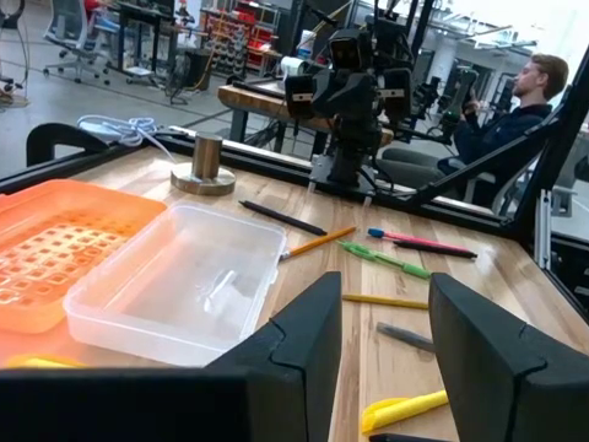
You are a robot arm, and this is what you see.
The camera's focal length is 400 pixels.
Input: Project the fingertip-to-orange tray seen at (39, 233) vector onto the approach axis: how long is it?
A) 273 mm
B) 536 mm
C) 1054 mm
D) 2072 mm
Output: A
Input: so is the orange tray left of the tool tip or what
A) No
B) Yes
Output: B
